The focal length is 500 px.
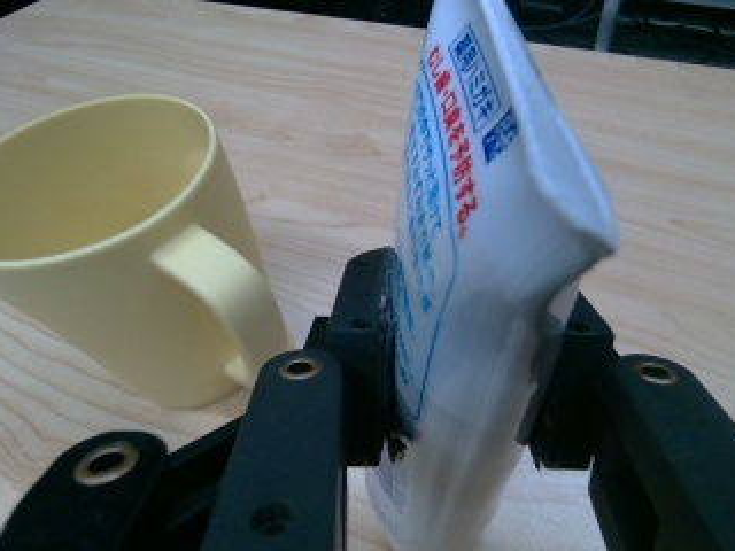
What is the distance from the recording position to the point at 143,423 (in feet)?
0.712

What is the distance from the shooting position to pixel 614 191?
26.6 cm

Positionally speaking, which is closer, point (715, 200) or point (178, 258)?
point (178, 258)

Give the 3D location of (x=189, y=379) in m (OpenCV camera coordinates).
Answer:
(-0.067, 0.040, 0.196)

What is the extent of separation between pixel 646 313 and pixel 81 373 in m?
0.258

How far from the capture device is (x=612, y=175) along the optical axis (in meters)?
0.275

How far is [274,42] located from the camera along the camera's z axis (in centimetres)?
44.2

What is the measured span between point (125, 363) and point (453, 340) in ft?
0.491

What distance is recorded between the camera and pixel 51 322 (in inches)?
6.30

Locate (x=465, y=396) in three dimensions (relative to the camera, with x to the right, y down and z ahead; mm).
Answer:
(14, 17, 71)

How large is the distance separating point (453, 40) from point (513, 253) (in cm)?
3.4

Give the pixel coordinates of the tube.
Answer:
[490,230]

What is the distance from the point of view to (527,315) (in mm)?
60

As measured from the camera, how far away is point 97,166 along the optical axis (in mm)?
204

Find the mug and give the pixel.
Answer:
(95,242)

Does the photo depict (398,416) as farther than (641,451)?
Yes

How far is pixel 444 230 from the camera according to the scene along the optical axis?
0.221 ft

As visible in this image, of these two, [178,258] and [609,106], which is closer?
[178,258]

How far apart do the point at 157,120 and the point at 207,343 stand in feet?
0.283
